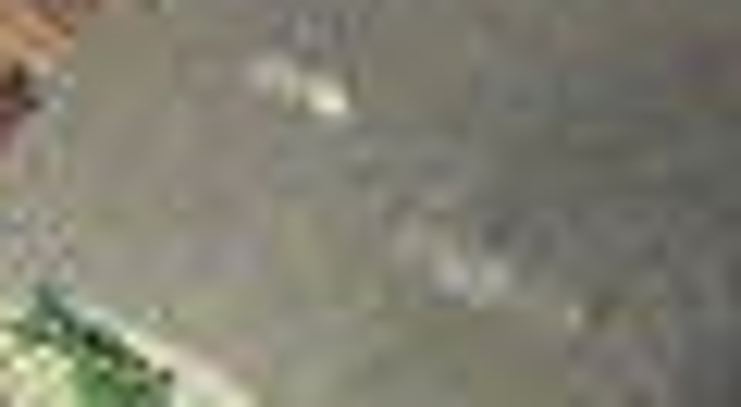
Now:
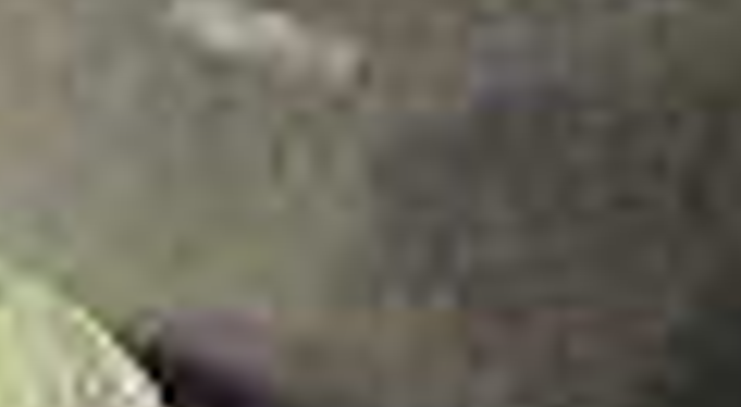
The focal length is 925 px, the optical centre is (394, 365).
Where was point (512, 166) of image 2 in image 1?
[691, 353]
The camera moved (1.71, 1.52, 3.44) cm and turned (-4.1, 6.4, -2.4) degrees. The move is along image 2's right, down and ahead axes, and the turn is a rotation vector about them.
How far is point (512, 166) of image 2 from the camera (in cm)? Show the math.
Match in image 1: (691, 353)
Lens distortion: small
With the camera's turn undone = (691, 353) rotated by (4.1, -6.4, 2.4) degrees = (583, 298)
Shift in y = 298 - 166 = 132 px
Pixels from centre = 298 - 365 = -67 px
Depth = (focal length * move down - pixels from centre * move ahead) / shift = (925 * 1.52 - (-67) * 3.44) / 132 = (1406 - (-230.48)) / 132 = 1636.48 / 132 = 12.4 cm
